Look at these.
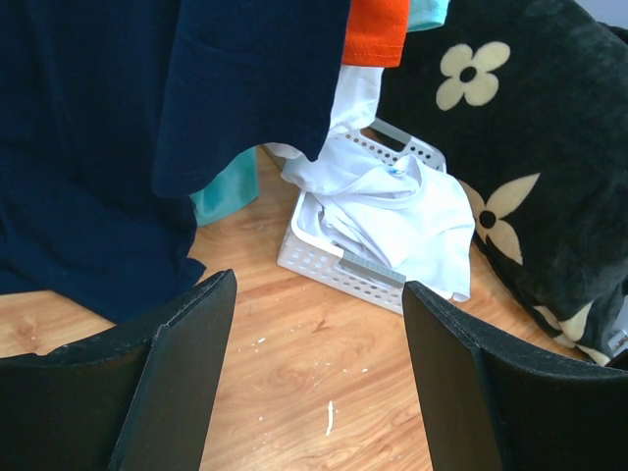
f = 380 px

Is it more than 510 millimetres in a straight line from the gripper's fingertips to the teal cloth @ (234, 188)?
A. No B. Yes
A.
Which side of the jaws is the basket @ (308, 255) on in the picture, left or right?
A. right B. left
B.
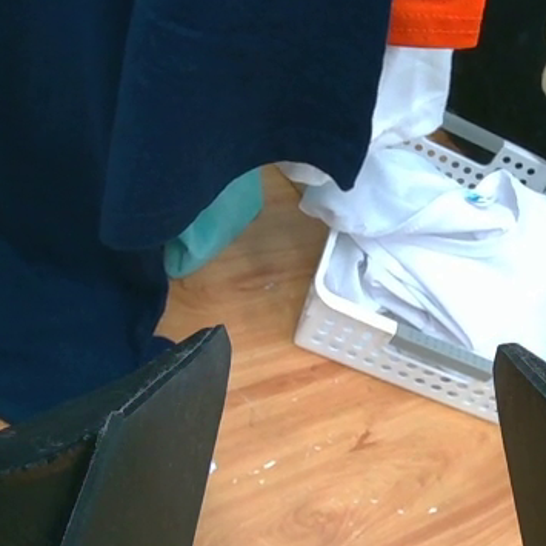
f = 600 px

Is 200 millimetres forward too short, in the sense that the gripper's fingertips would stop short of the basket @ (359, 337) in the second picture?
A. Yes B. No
B.
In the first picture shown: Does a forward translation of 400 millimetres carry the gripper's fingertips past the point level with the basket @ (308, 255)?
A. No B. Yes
B.
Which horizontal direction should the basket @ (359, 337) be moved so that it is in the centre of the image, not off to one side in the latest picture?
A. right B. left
B.
